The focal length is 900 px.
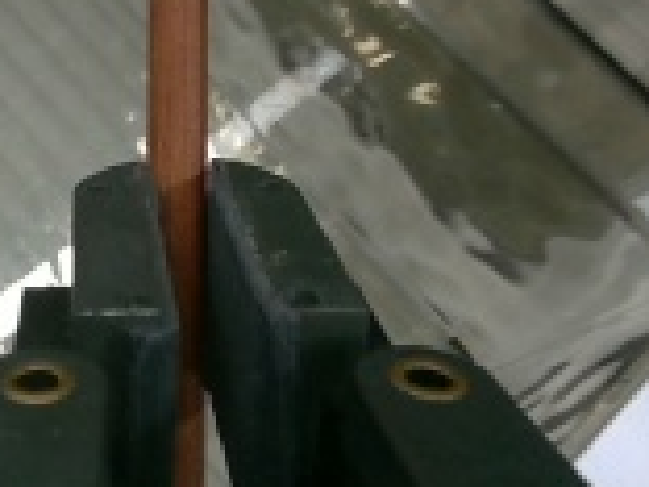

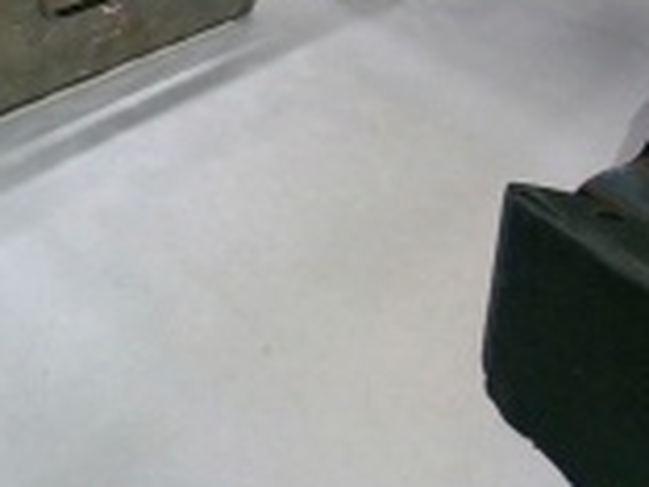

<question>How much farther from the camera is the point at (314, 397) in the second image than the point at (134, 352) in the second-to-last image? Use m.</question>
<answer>0.145 m</answer>
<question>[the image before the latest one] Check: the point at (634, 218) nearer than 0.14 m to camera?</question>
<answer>no</answer>
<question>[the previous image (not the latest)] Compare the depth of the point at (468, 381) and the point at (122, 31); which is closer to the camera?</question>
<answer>the point at (468, 381)</answer>
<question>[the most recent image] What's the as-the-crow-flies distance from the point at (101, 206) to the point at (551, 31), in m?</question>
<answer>0.237 m</answer>
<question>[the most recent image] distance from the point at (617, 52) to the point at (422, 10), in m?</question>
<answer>0.085 m</answer>
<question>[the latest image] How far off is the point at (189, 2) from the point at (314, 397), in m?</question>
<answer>0.140 m</answer>
